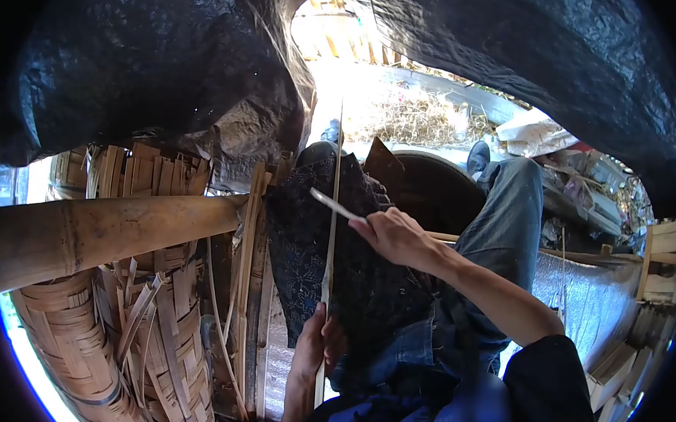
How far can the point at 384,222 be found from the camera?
0.342 meters

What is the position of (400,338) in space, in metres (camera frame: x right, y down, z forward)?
(0.090, 0.187, 0.292)

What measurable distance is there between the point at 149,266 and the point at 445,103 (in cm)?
123.0

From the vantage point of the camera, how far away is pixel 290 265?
376mm

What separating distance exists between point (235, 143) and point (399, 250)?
1.995 ft

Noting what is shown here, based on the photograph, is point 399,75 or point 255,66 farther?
point 399,75

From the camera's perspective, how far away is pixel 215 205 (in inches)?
15.27

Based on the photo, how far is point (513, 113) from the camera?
85.1 centimetres

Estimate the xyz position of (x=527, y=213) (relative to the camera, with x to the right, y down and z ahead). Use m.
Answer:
(0.350, 0.008, 0.324)

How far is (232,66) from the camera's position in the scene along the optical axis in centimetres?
33.2

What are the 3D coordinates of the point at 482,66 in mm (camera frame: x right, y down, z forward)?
(358, -357, 406)

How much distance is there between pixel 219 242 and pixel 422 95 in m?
1.030

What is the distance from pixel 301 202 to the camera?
38.9cm

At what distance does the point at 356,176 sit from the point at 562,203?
1185 millimetres

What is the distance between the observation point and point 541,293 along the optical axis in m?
0.389

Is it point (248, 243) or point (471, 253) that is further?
point (248, 243)

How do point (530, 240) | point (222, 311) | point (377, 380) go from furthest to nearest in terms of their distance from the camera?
point (222, 311)
point (530, 240)
point (377, 380)

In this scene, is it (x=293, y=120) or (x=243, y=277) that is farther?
(x=293, y=120)

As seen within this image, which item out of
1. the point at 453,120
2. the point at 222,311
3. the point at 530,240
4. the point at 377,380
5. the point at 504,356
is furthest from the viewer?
the point at 453,120

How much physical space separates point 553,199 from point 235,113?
4.691 feet

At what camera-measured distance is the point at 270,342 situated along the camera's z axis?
0.520m

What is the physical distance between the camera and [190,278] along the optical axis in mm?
445

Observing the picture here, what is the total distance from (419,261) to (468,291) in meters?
0.086
